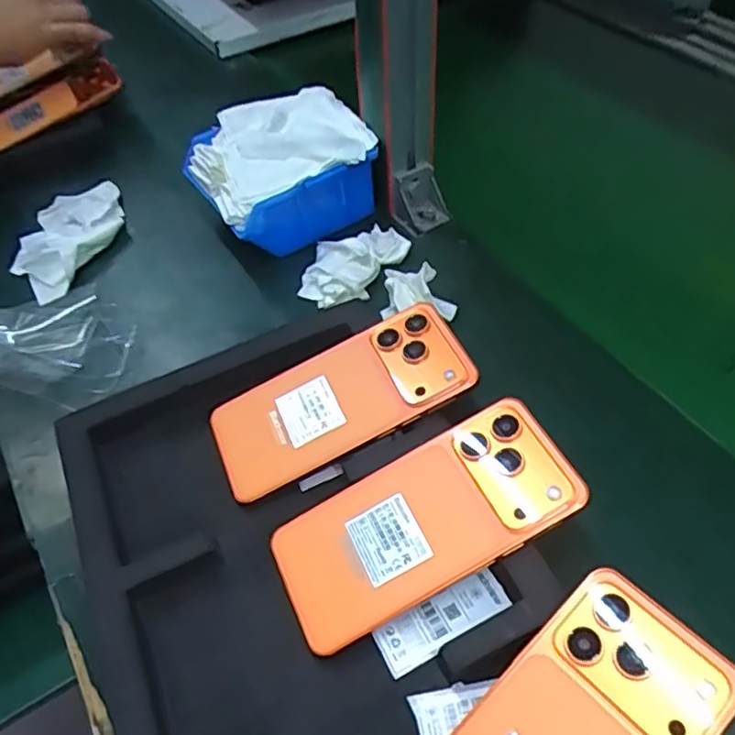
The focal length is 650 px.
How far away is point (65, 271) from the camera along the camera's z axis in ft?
1.757

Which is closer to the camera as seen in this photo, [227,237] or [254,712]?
[254,712]

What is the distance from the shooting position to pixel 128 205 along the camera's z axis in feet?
1.948

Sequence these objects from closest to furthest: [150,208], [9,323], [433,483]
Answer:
[433,483] → [9,323] → [150,208]

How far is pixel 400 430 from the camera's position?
388 millimetres

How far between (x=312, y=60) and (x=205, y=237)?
284mm

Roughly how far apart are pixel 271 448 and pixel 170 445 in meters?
0.068

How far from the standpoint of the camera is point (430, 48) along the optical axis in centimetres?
46.4

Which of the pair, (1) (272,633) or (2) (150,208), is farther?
(2) (150,208)

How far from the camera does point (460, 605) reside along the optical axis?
34.3 cm

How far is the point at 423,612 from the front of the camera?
0.341m

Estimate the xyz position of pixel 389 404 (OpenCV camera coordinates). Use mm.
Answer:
(13, 23, 394)

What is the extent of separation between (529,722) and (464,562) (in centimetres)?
7.6

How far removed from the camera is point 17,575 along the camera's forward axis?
1.876 ft

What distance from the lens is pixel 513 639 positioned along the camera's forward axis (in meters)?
0.310

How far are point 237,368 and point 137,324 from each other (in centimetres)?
12.3

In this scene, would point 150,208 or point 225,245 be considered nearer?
point 225,245

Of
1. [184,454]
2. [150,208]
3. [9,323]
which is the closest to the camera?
[184,454]

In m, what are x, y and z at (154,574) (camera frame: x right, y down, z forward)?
(-0.114, 0.111, 0.347)

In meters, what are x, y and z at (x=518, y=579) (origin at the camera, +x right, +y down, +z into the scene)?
(0.077, 0.108, 0.328)

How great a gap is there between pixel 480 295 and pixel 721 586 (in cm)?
25.1

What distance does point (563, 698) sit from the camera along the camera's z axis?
28.7 centimetres

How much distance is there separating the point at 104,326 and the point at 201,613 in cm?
25.4
